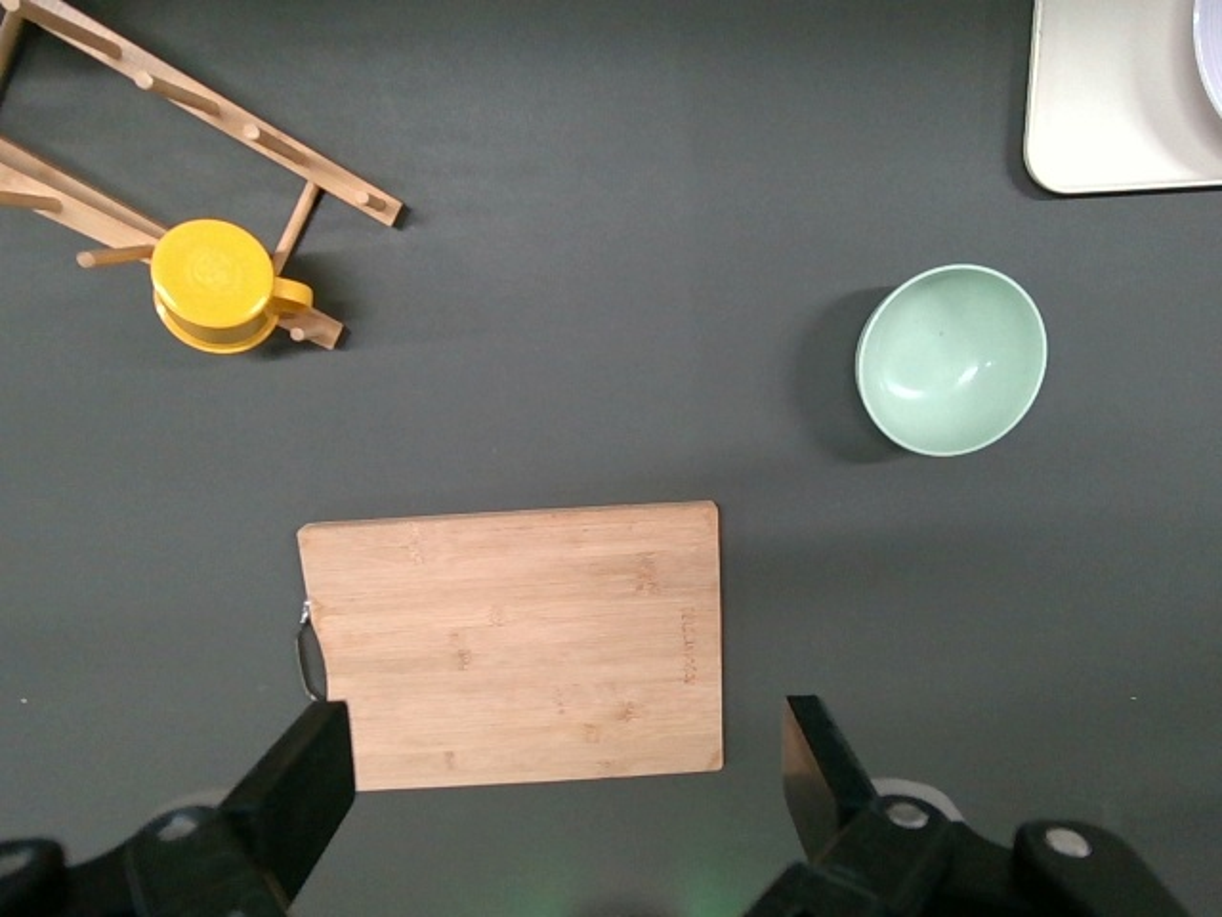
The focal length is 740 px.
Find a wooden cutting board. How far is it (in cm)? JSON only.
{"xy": [541, 644], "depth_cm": 60.4}
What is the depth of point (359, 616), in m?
0.60
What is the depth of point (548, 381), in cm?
56.9
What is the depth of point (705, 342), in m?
0.56
